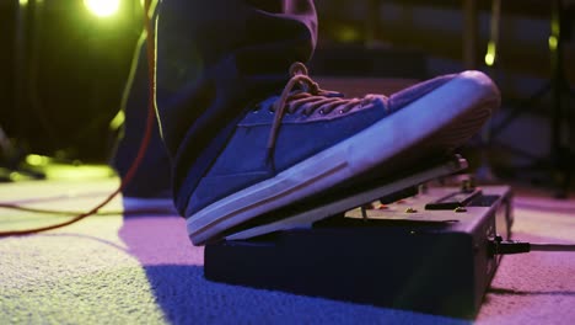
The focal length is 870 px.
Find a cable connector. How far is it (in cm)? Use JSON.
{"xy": [506, 246], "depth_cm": 84.9}
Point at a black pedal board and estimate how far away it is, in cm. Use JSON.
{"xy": [381, 255], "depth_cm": 74.2}
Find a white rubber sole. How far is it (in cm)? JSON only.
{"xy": [359, 153], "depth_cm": 74.7}
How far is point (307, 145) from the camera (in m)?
0.784
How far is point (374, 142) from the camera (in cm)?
74.1
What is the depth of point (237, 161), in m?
0.833
